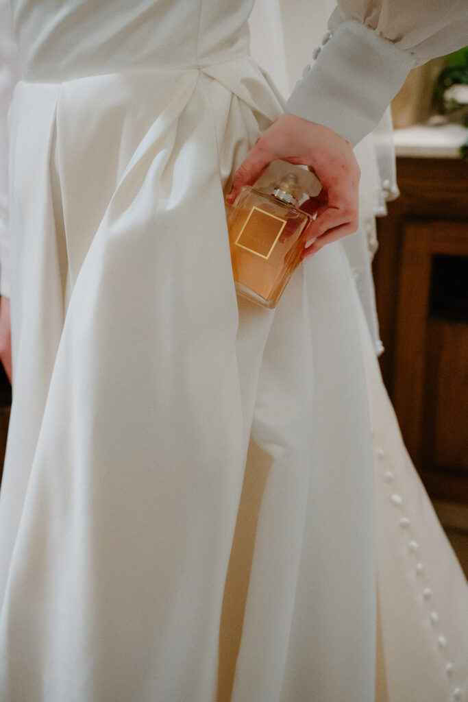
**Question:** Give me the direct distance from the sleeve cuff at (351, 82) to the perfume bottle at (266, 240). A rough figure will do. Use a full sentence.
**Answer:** The straight-line distance between the sleeve cuff at (351, 82) and the perfume bottle at (266, 240) is 5 inches.

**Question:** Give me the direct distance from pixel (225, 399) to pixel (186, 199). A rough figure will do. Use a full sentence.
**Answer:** The straight-line distance between pixel (225, 399) and pixel (186, 199) is 6 inches.

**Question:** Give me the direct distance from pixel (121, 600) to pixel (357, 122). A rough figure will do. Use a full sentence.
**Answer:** The straight-line distance between pixel (121, 600) and pixel (357, 122) is 15 inches.

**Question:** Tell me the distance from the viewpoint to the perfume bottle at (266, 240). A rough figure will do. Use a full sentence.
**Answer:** The camera sees the perfume bottle at (266, 240) at a depth of 26 inches.

